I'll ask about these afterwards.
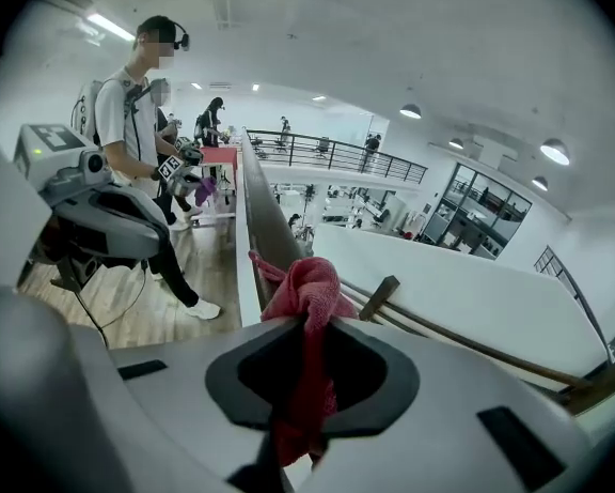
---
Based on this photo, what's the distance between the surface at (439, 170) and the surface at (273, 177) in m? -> 7.33 meters
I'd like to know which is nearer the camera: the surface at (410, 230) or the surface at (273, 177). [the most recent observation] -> the surface at (273, 177)
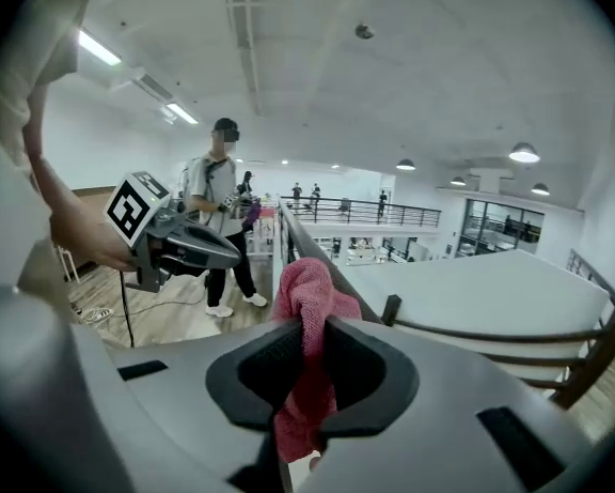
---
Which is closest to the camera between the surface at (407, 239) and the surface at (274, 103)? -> the surface at (274, 103)
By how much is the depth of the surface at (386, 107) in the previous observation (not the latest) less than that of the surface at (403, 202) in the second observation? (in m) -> 2.51 meters
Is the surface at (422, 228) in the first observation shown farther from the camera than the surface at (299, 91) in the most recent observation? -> yes
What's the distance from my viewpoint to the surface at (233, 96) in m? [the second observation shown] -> 2.91 meters
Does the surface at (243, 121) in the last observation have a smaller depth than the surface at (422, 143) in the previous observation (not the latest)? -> yes
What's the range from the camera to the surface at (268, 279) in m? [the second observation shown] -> 2.30 meters
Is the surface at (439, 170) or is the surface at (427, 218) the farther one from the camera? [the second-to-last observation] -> the surface at (427, 218)
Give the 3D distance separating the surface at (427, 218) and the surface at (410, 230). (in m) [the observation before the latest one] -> 1.08 meters
